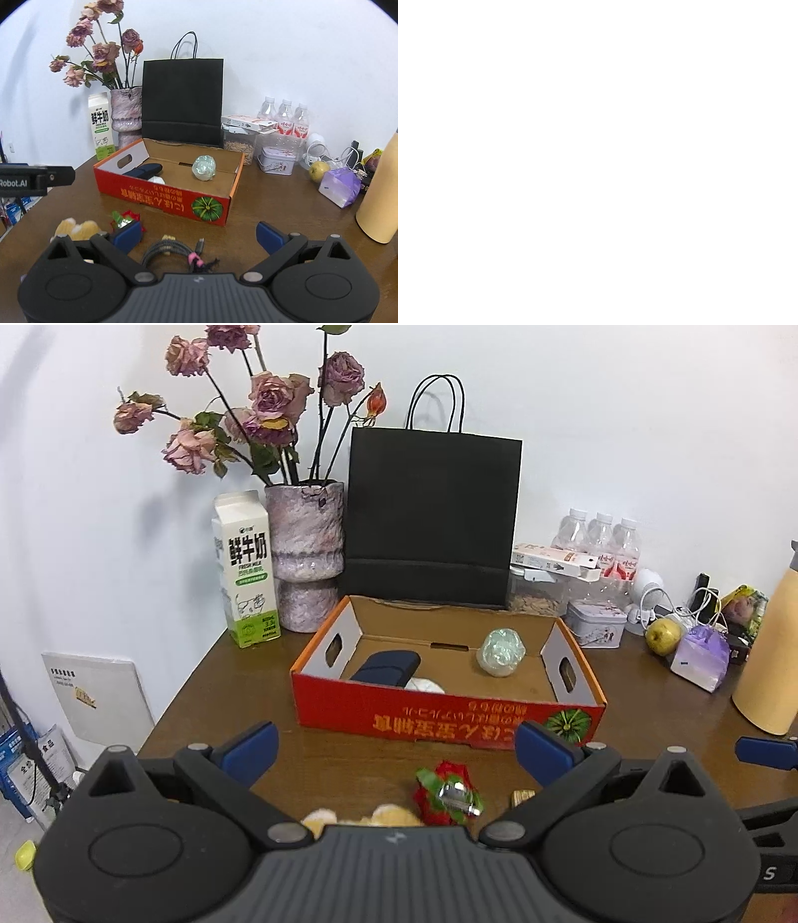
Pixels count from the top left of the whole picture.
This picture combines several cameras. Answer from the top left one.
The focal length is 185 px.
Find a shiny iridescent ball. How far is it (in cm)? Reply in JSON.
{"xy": [204, 168], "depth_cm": 46.2}
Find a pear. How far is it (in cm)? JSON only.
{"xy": [318, 170], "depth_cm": 47.7}
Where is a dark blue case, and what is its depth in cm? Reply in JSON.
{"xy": [147, 170], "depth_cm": 45.2}
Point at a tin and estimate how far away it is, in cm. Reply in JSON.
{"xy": [277, 156], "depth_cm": 52.5}
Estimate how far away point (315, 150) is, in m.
0.553
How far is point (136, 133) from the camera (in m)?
0.602
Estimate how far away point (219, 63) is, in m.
0.435
